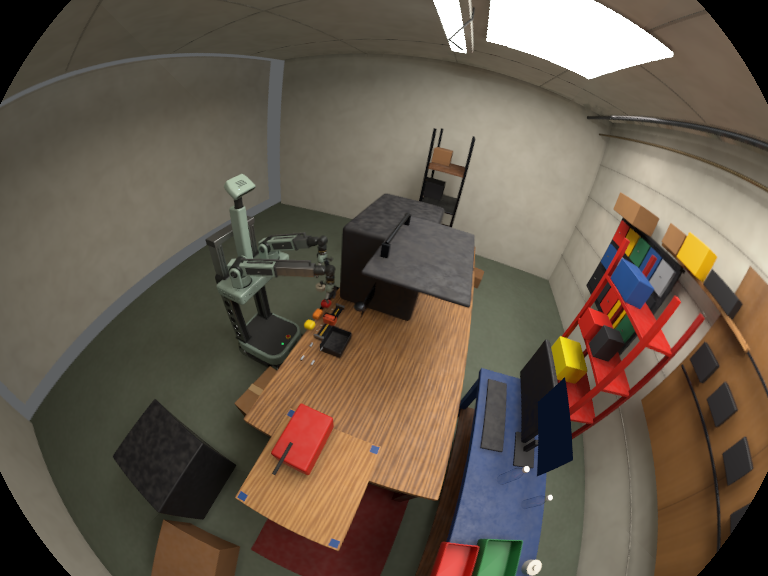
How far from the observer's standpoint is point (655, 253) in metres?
1.386

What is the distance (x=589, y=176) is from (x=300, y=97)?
17.292 ft

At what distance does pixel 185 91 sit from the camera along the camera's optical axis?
7.311ft

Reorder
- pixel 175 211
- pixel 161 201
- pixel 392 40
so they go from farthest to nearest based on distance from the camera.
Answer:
pixel 175 211 > pixel 161 201 > pixel 392 40

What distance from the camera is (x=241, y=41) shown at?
1835mm

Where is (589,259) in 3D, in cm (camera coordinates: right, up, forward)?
(302.3, 41.9, 291.3)

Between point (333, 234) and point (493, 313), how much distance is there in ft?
9.580

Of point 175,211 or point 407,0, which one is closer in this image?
point 407,0

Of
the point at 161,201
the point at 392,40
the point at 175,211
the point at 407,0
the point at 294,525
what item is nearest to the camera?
the point at 294,525

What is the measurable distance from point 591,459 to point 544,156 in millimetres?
4126

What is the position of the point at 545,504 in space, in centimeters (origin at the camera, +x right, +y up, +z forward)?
(143.3, -192.1, 136.5)

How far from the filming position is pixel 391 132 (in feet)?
12.235

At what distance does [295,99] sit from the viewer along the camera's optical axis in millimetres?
3746

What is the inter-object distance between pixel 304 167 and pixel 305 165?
0.051 m

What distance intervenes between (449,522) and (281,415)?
1244mm

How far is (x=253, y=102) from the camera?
3654 millimetres

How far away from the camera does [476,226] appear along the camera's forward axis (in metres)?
4.224

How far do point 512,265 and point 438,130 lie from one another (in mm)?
2744

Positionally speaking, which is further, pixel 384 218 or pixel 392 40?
pixel 392 40

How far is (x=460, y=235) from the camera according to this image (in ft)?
5.240

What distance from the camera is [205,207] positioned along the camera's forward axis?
372.4 cm

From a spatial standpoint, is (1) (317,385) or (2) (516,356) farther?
(2) (516,356)

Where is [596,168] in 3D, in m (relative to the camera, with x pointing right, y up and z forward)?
(3.446, 1.938, 2.824)
